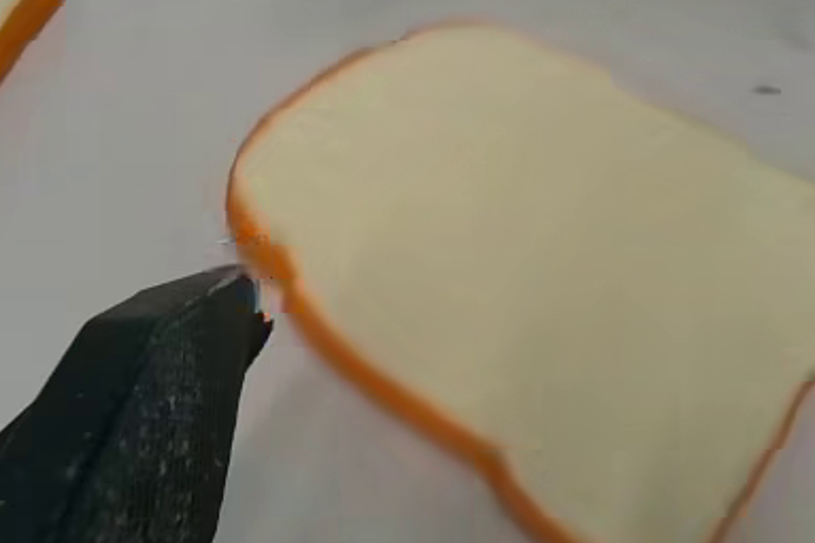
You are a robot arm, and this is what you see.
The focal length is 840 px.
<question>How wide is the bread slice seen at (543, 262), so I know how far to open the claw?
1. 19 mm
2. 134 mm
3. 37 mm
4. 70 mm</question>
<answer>2.</answer>
